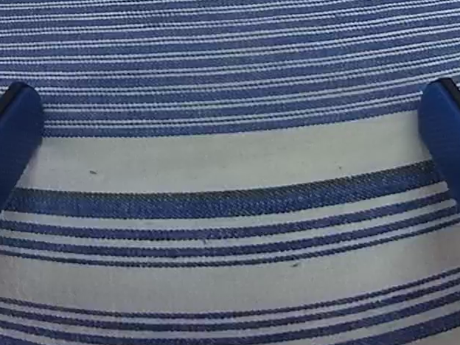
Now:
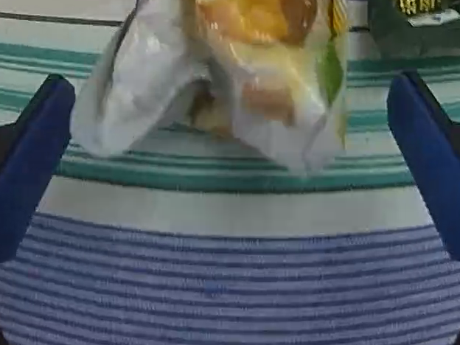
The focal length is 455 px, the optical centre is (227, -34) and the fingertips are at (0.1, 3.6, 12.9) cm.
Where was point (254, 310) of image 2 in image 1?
[202, 37]
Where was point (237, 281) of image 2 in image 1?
[180, 8]
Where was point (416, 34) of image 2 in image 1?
out of view
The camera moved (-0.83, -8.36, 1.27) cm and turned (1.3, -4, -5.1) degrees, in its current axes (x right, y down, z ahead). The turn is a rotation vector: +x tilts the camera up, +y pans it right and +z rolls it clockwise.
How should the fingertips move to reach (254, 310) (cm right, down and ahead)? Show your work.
Match in image 1: (202, 37)
Lens distortion: too large to triangulate
Estimated depth ≈ 11.0 cm
Right of the camera ≈ 0.8 cm
Down from the camera ≈ 10.5 cm
From the fingertips = (right, down, depth) - fingertips = (0.8, 10.5, 11.0) - (0.1, 3.6, 12.9) = (0.7, 6.9, -1.9) cm
Between the fingers? no
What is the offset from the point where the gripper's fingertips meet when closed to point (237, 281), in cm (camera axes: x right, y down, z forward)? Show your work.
Match in image 1: (180, 8)
Lens distortion: too large to triangulate
Estimated depth ≈ 11.6 cm
Right of the camera ≈ 0.3 cm
Down from the camera ≈ 9.7 cm
From the fingertips = (right, down, depth) - fingertips = (0.3, 9.7, 11.6) - (0.1, 3.6, 12.9) = (0.2, 6.1, -1.3) cm
Between the fingers? no
